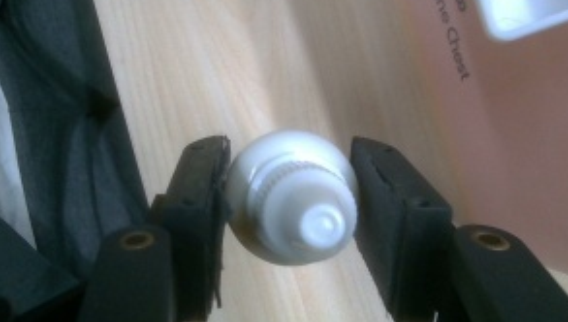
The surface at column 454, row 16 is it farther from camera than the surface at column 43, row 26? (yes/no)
no
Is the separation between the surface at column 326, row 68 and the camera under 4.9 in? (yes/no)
no
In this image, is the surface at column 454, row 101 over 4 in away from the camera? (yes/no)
yes
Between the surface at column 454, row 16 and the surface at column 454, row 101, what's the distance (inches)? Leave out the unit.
1.3
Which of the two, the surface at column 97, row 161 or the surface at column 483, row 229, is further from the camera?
surface at column 97, row 161
